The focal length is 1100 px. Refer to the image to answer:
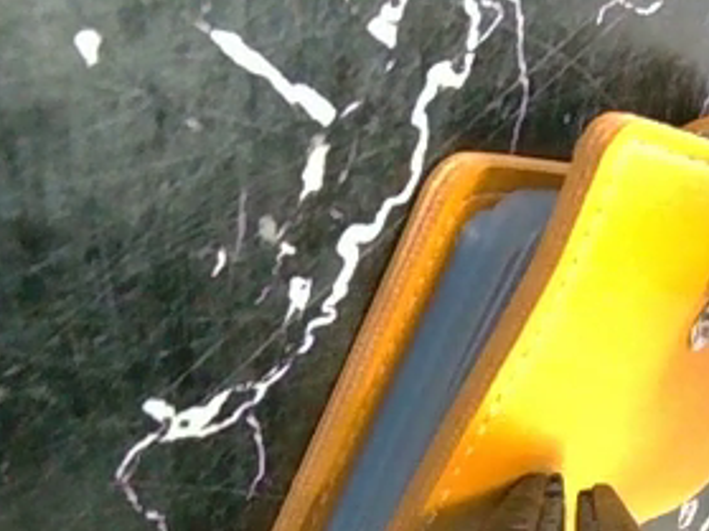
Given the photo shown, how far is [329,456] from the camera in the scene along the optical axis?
5.12 inches

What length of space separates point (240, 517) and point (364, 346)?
0.96 inches

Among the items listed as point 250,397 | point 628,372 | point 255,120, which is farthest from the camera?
point 628,372

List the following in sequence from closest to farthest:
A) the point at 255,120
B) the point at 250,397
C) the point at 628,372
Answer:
the point at 255,120, the point at 250,397, the point at 628,372

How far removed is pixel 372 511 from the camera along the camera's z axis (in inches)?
5.17

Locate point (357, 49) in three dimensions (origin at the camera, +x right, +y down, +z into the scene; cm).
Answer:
(0.1, -1.9, 10.1)

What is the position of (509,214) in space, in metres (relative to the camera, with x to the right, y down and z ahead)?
(0.018, -0.006, 0.126)

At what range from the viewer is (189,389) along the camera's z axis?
0.110m

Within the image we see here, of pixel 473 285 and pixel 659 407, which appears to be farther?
pixel 659 407

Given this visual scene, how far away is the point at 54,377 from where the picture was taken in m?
0.097

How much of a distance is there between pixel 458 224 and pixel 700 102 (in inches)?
2.08

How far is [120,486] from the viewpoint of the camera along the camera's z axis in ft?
0.364

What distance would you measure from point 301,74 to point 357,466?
5.2 centimetres

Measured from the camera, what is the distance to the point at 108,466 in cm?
10.8

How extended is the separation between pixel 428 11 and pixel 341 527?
6.2 cm

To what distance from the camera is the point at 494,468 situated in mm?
129

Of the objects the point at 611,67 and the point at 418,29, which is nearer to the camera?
the point at 418,29

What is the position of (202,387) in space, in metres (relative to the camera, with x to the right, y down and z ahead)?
(-0.014, 0.012, 0.111)

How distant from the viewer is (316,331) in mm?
120

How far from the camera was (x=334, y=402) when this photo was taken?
12.9cm

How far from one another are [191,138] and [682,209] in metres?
0.062

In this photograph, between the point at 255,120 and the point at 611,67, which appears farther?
the point at 611,67
